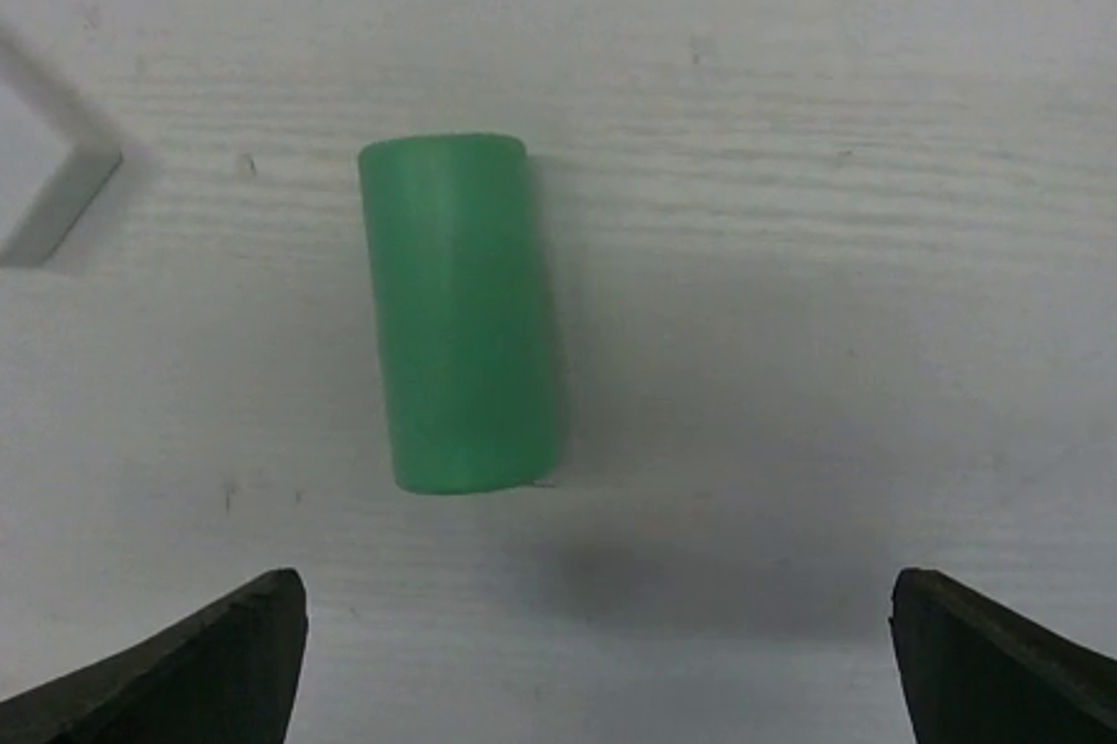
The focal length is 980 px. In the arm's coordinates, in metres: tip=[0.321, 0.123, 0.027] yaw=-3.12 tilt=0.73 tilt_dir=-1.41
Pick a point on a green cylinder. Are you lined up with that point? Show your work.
Green cylinder: pixel (449, 200)
Going straight down, the gripper lands at: (634, 513)
Offset right in the picture ≈ -0.028 m
Offset up in the picture ≈ 0.057 m
Picture right, in the arm's axes = (cos(yaw), sin(yaw)) = (cos(-3.12), sin(-3.12)) = (-1.000, -0.022)
Picture up, in the arm's axes = (-sin(yaw), cos(yaw)) = (0.022, -1.000)
Move = offset right * picture right + offset up * picture up = -0.028 * (-1.000, -0.022) + 0.057 * (0.022, -1.000) = (0.029, -0.056) m
New position = tip + move = (0.321, 0.123) + (0.029, -0.056) = (0.350, 0.067) m
Length of the move = sqrt(0.029^2 + (-0.056)^2) = 0.063 m
Lined up (within 0.02 m)? 0.063 >= 0.02, so no
